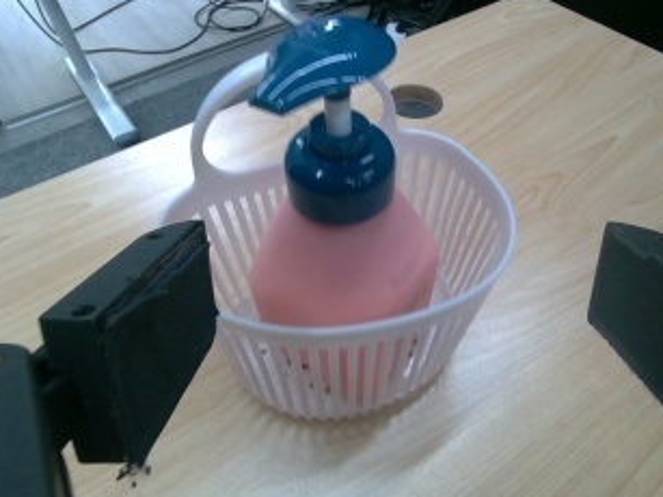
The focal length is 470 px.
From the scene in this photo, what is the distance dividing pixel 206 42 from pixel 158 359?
1863mm

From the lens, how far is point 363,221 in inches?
6.21

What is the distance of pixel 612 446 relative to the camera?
0.698 feet

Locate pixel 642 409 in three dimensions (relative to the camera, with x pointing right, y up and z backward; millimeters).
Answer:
(158, -82, -223)

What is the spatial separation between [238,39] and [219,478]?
1763 mm

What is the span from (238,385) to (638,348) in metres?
0.20

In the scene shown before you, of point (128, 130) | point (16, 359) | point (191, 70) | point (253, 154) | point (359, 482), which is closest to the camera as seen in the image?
point (16, 359)

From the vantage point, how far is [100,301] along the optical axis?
0.231 ft

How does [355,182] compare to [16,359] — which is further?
[355,182]

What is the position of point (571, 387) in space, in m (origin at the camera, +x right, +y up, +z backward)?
(0.125, -0.073, -0.232)

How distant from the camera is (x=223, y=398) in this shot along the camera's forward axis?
9.49 inches

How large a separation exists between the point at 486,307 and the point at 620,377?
0.256ft

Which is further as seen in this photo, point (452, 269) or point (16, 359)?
point (452, 269)

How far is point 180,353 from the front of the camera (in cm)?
8.6

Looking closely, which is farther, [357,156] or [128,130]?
[128,130]

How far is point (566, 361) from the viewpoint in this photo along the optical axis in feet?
0.79

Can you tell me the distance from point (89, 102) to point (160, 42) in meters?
0.42

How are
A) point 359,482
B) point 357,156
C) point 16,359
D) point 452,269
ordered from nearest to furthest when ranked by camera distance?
point 16,359 → point 357,156 → point 359,482 → point 452,269

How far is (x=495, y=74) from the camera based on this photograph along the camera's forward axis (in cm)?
41.7

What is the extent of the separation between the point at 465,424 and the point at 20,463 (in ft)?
0.69

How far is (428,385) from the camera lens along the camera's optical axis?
0.782 feet

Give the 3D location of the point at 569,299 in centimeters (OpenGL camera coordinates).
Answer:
(14.1, -3.0, -26.5)

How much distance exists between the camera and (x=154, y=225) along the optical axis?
319 millimetres
